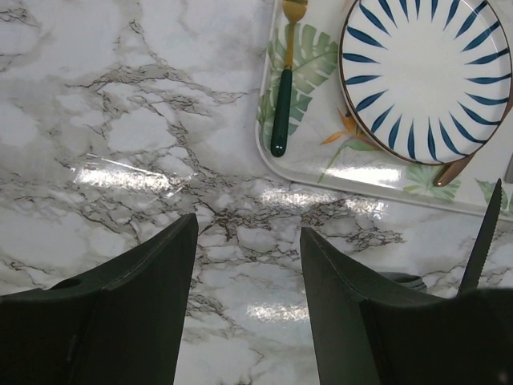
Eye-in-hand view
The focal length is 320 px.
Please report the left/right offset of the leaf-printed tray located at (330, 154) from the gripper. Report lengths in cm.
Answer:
right by 7.9 centimetres
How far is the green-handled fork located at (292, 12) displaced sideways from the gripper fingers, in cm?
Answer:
right by 4.0 centimetres
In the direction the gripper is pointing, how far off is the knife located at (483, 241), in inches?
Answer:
1.7 inches
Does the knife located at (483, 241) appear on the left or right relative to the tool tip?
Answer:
right
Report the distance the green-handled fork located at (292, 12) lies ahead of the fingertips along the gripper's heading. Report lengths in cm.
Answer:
25.2 centimetres
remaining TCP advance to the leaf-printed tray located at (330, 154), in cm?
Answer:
15.5 centimetres
